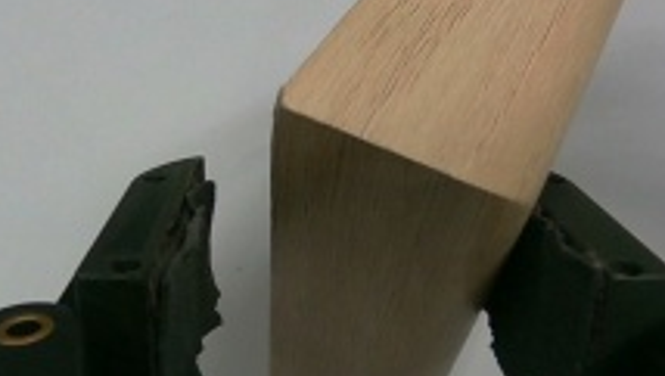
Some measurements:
Report the depth value at the point at column 517, row 45.
[1] 14.9 centimeters
[2] 8.3 centimeters
[2]
Who's closer to the camera, the point at column 377, row 271 or the point at column 88, row 194?
[1] the point at column 88, row 194
[2] the point at column 377, row 271
[2]
I'm trying to tell which is farther from the camera, the point at column 386, row 135 or the point at column 125, row 181.
[1] the point at column 125, row 181
[2] the point at column 386, row 135
[1]
